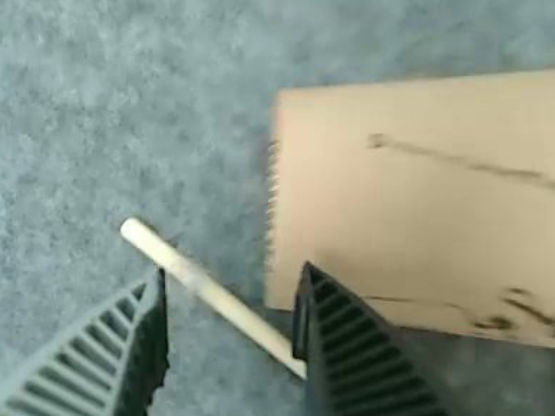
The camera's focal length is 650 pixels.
What depth would a depth sensor at the camera report for the stray chopstick at pixel [202, 284] in centimetres?
17.2 centimeters.
What depth would a depth sensor at the camera report for the surface at [471, 23] in centimetres?
19.7 centimeters.
What depth would a depth sensor at the camera report for the surface at [352, 79] in centimetres?
18.8 centimeters.
What depth would a depth sensor at the camera report for the surface at [96, 159] in centimetres?
17.3 centimeters.
What depth would a depth sensor at the camera report for the surface at [293, 412] in centimetres?
17.4 centimeters.
What depth would a depth sensor at the camera report for the surface at [192, 251] in centimetres?
17.4 centimeters.
How far back from the lens is the surface at [281, 13] in centimetres?
18.7 centimeters.
